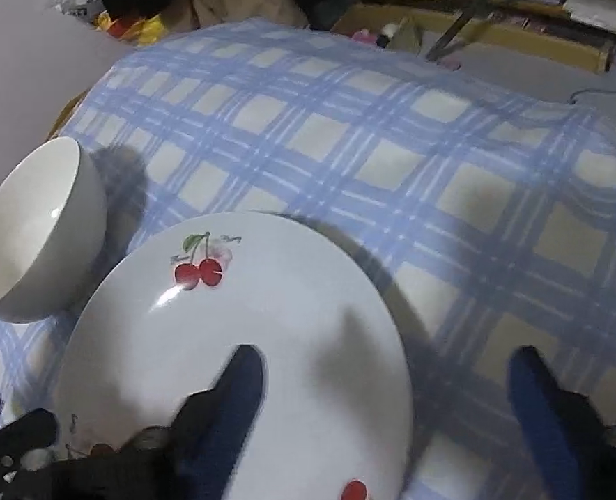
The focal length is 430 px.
> Which sits further from the lens, the surface at (279, 494) or the surface at (610, 403)?
A) the surface at (279, 494)
B) the surface at (610, 403)
A) the surface at (279, 494)
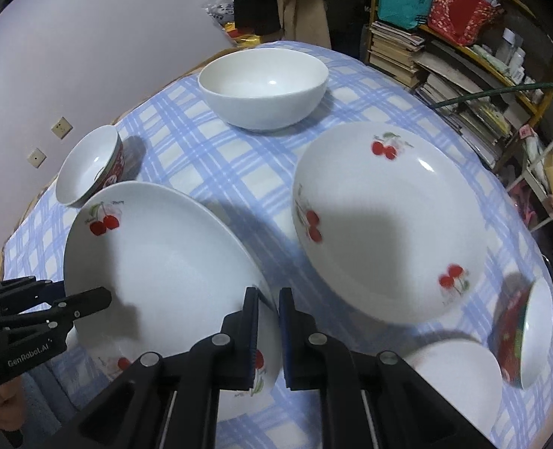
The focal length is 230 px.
> Which sits further from the lens, the surface at (306, 172) or the surface at (160, 277)?
A) the surface at (160, 277)
B) the surface at (306, 172)
B) the surface at (306, 172)
